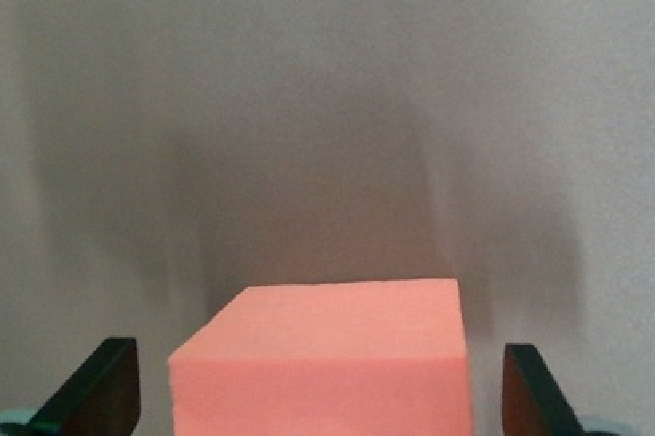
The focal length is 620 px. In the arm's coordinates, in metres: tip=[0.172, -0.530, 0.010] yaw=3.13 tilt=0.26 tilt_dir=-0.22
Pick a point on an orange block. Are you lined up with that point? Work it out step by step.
Orange block: at (325, 422)
Spot straight below the gripper: (322, 375)
Gap right in the picture ≈ 0.015 m
Gap up in the picture ≈ 0.011 m, ignoring height (the point only appears below the landing spot because of the viewpoint)
Picture right, in the arm's axes = (cos(yaw), sin(yaw)) = (cos(3.13), sin(3.13)) = (-1.000, 0.012)
Picture up, in the arm's axes = (-sin(yaw), cos(yaw)) = (-0.012, -1.000)
Move = gap right * picture right + gap up * picture up = 0.015 * (-1.000, 0.012) + 0.011 * (-0.012, -1.000) = (-0.015, -0.011) m
Target = tip + move = (0.172, -0.530) + (-0.015, -0.011) = (0.157, -0.541) m
Distance to move = sqrt((-0.015)^2 + (-0.011)^2) = 0.019 m
Lined up (within 0.02 m)? 0.019 < 0.02, so yes
